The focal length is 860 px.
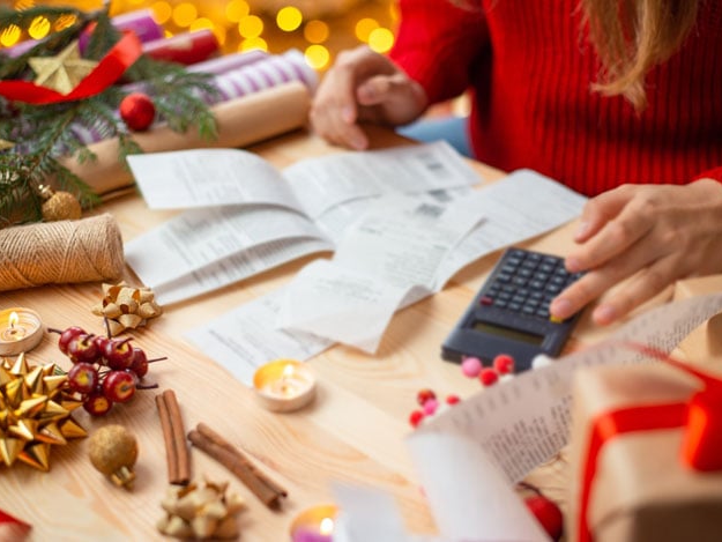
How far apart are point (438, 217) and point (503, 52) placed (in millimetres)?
390

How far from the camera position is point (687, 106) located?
1.14 metres

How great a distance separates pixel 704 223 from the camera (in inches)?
34.4

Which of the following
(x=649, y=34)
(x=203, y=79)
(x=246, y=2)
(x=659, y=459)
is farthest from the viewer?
(x=246, y=2)

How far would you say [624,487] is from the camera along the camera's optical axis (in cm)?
42

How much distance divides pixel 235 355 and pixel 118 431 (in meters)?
0.17

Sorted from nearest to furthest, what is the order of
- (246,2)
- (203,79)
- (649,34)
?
(649,34)
(203,79)
(246,2)

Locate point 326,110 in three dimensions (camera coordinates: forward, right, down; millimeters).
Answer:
(1213, -49, -226)

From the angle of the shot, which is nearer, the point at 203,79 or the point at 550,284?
the point at 550,284

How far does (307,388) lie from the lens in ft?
2.44

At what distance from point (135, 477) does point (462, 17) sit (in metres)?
0.94

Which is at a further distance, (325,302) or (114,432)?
(325,302)

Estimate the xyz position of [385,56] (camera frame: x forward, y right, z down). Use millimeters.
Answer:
(1333, 37, -332)

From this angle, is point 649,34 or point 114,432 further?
point 649,34

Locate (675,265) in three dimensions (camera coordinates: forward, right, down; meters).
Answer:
(0.85, 0.31, -0.01)

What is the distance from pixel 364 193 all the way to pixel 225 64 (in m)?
0.39

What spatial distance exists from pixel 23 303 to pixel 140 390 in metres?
0.22

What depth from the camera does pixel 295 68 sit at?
1326 mm

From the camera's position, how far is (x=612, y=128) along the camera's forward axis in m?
1.20

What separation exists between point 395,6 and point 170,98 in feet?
5.46

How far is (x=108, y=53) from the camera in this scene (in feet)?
3.89

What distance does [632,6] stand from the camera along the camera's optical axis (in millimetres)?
1069

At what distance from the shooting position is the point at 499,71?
1335 millimetres
